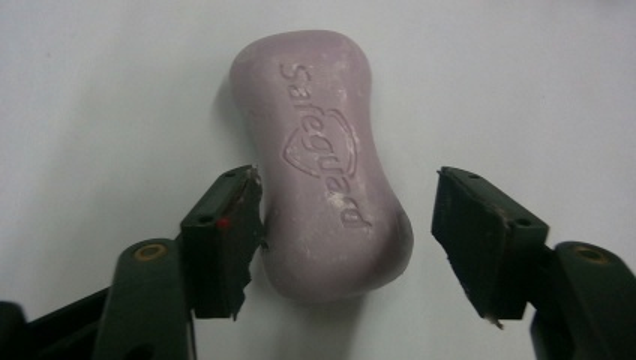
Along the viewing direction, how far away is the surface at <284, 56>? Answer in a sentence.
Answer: The z-distance from the camera to the surface at <284, 56> is 9.5 cm.
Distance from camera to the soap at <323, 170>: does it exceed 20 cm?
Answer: no
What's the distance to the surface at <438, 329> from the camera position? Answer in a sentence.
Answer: Measured from the camera, the surface at <438, 329> is 12.6 cm away.
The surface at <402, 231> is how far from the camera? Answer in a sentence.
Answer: In camera coordinates, the surface at <402, 231> has a depth of 9.3 cm.
